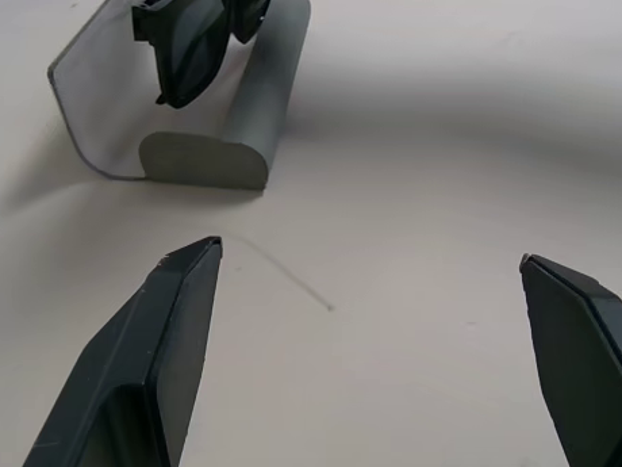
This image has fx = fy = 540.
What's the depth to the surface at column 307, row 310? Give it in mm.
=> 211
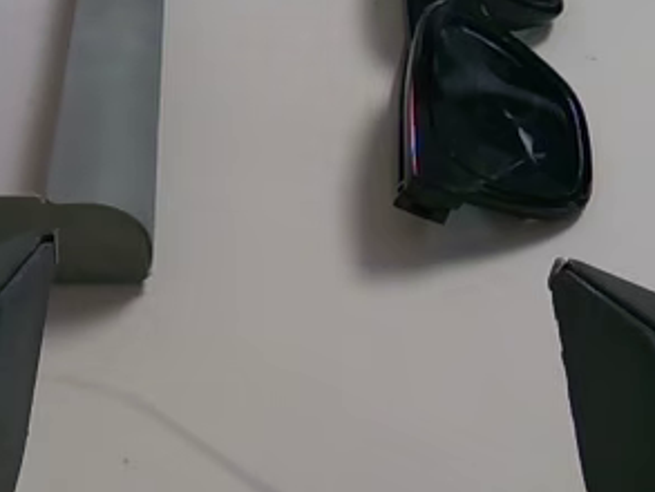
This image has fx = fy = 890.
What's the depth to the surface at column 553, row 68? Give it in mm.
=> 273
